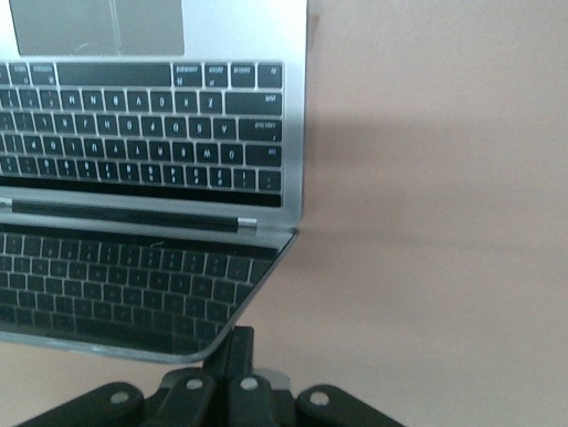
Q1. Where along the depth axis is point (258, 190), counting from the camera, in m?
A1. Depth: 0.316 m.

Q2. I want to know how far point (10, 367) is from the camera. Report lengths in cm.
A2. 44.8 cm from the camera.

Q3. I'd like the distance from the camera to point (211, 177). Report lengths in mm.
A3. Depth: 318 mm.

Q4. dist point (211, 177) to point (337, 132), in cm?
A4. Just about 9.8 cm.

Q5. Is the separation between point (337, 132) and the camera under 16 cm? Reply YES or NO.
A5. NO

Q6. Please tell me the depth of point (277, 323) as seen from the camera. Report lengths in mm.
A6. Roughly 366 mm from the viewpoint.

